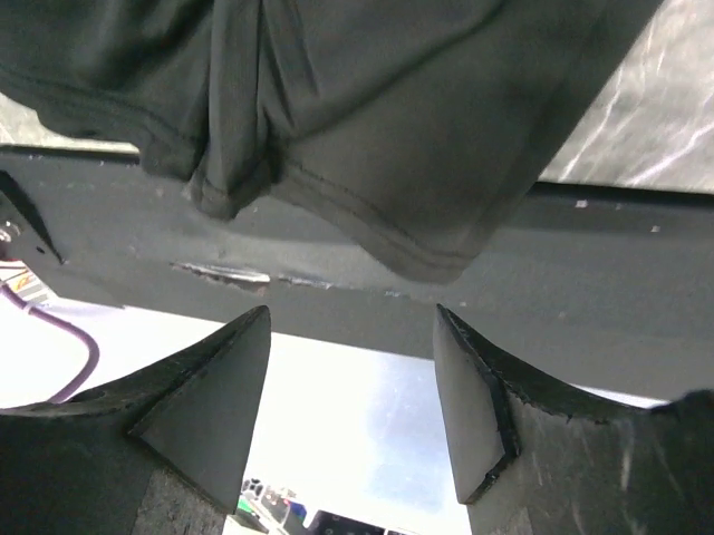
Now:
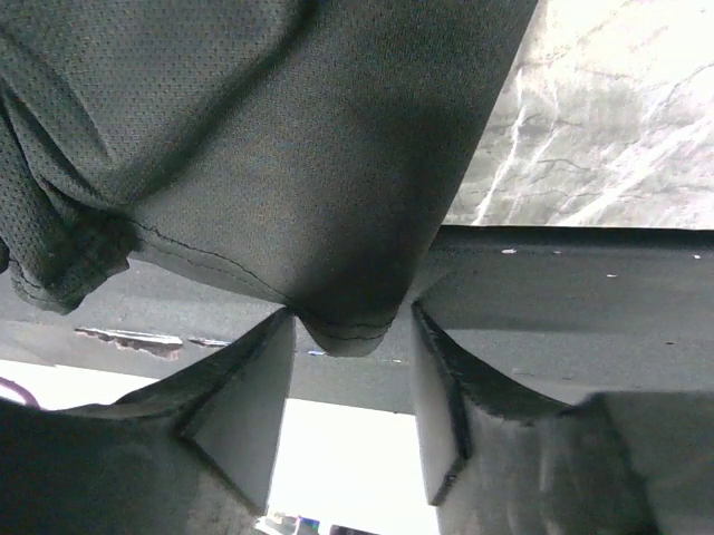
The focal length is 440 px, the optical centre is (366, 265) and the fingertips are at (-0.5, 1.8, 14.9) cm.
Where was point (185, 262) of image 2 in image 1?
[315, 194]
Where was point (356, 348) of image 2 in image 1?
[445, 276]
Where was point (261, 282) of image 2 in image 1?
[375, 217]
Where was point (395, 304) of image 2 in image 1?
[483, 241]
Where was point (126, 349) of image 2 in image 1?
[216, 283]
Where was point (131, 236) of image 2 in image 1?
[279, 170]
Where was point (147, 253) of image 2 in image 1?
[283, 186]
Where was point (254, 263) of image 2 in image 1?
[377, 198]
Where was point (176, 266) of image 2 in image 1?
[304, 199]
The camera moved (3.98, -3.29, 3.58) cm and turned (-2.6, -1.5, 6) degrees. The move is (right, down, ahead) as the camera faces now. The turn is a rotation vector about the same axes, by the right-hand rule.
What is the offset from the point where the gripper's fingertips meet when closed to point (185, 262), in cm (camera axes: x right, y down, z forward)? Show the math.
Match in image 1: (315, 194)
Lens distortion: small
With the camera's turn undone = (315, 194) rotated by (2.6, 1.5, -6) degrees = (318, 179)
Disparity in x = 318 - 185 = 133 px
Pixels from centre = 318 - 366 = -48 px
Depth = (focal length * move right - pixels from centre * move ahead) / disparity = (440 * 3.98 - (-48) * 3.58) / 133 = (1751.2 - (-171.84)) / 133 = 1923.04 / 133 = 14.5 cm
Right of the camera = (x - centre x) * depth / focal length = (185 - 366) * 14.5 / 440 = -6.0 cm
Down from the camera = (y - centre y) * depth / focal length = (262 - 265) * 14.5 / 440 = -0.1 cm
From the fingertips = (right, down, depth) - fingertips = (-6.0, -0.1, 14.5) - (-0.5, 1.8, 14.9) = (-5.5, -1.9, -0.4) cm
Would the fingertips close on that exact spot? no
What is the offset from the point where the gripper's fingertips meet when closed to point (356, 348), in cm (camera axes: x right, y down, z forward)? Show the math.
Match in image 1: (445, 276)
Lens distortion: small
With the camera's turn undone = (445, 276) rotated by (2.6, 1.5, -6) degrees = (457, 247)
Disparity in x = 457 - 356 = 101 px
Pixels from centre = 457 - 366 = 91 px
Depth = (focal length * move right - pixels from centre * move ahead) / disparity = (440 * 3.98 - 91 * 3.58) / 101 = (1751.2 - 325.78) / 101 = 1425.42 / 101 = 14.1 cm
Right of the camera = (x - centre x) * depth / focal length = (356 - 366) * 14.1 / 440 = -0.3 cm
Down from the camera = (y - centre y) * depth / focal length = (348 - 265) * 14.1 / 440 = 2.7 cm
From the fingertips = (right, down, depth) - fingertips = (-0.3, 2.7, 14.1) - (-0.5, 1.8, 14.9) = (0.2, 0.9, -0.8) cm
Would the fingertips close on that exact spot? yes
